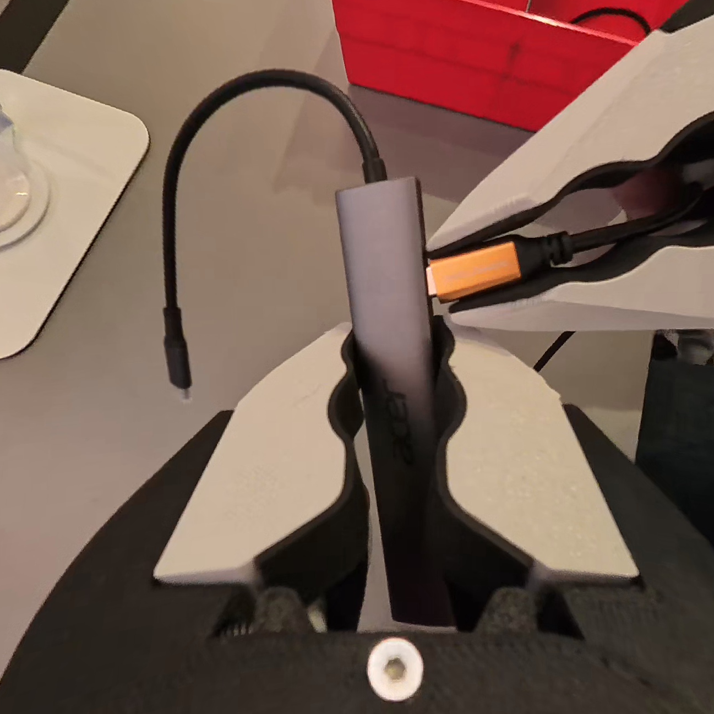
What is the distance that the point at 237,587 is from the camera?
6.3 centimetres

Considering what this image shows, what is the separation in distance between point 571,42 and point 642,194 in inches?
8.85

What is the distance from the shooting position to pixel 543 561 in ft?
0.20

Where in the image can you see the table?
(42, 434)

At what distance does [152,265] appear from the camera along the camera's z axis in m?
0.36

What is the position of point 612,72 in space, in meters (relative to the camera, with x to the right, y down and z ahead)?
(0.056, -0.061, 0.092)

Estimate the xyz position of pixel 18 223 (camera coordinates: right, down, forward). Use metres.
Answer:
(-0.256, -0.102, 0.369)

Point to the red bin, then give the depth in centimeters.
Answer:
[470, 5], 29.0 centimeters

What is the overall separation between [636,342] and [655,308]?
27.9cm

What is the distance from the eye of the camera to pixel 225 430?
0.09m

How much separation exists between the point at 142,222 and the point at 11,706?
376 millimetres

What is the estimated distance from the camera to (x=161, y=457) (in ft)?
1.07

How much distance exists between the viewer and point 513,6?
0.41m

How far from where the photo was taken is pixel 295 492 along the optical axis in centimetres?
7.5

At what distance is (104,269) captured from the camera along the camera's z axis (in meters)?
0.37

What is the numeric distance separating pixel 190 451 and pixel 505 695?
64mm
